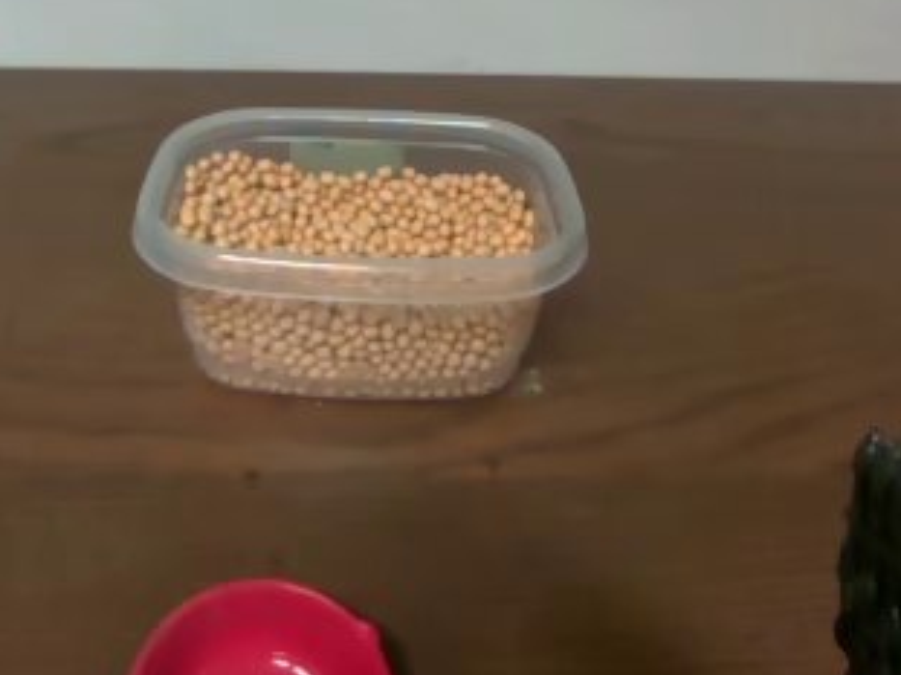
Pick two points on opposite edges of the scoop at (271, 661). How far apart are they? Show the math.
True span ~ 5.8 cm
Edges: (137, 661), (383, 661)
Apparent span = 383 - 137 = 246 px
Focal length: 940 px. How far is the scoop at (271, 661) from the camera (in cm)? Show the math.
Depth = focal length * true span / apparent span = 940 * 5.8 / 246 = 22.2 cm
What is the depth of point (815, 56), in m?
0.628
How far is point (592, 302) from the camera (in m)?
0.410
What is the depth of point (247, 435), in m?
0.335
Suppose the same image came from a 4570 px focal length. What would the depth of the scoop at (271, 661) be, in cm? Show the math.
Depth = focal length * true span / apparent span = 4570 * 5.8 / 246 = 107.7 cm
